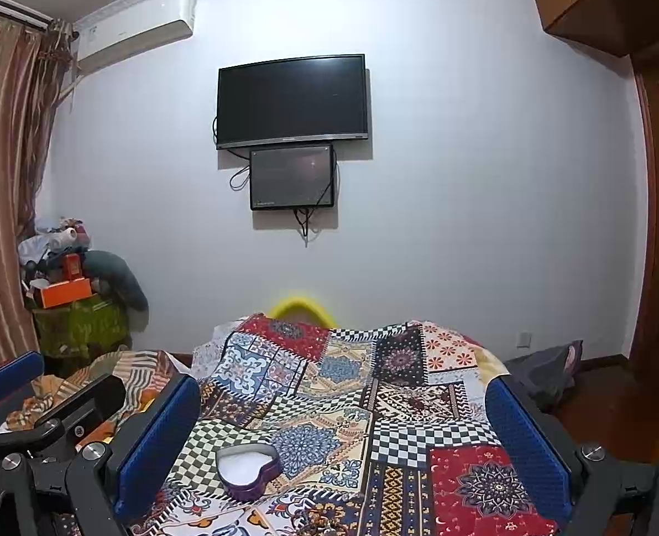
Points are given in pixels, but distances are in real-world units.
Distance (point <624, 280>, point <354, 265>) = 1.68 m.
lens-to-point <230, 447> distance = 0.46 m.
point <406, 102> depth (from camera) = 1.48 m.
